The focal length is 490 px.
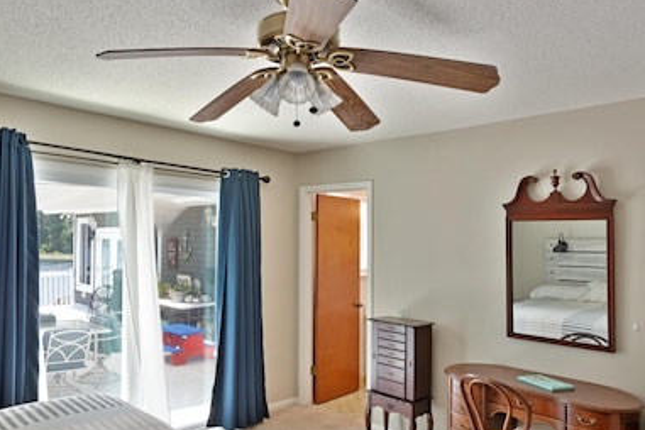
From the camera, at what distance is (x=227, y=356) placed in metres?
3.96

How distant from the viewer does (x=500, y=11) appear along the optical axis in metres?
1.96

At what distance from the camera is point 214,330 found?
407 cm

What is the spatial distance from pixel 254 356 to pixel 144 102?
2.26 meters

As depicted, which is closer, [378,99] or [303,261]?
[378,99]

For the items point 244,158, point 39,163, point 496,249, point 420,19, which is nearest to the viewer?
point 420,19

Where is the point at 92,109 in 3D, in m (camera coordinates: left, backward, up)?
(1.53, -3.17, 0.70)

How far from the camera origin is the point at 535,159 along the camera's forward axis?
3.45m

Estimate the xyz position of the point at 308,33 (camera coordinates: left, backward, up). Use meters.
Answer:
(0.05, -1.53, 0.55)

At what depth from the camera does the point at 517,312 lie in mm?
3462

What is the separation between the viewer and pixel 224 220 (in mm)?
4028

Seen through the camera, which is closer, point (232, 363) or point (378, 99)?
point (378, 99)

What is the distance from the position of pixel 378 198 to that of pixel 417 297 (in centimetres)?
87

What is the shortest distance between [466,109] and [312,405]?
3002 mm

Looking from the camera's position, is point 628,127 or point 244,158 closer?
point 628,127

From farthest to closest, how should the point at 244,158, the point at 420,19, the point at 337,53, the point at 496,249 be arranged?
the point at 244,158 > the point at 496,249 > the point at 420,19 > the point at 337,53

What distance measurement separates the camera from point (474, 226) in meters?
3.70

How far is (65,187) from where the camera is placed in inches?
125

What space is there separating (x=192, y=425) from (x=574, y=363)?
9.20ft

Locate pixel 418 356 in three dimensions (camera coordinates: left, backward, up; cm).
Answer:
(-69, -368, -105)

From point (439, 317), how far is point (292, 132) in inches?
71.8

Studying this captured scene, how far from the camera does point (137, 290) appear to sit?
135 inches

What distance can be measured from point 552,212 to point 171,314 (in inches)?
113
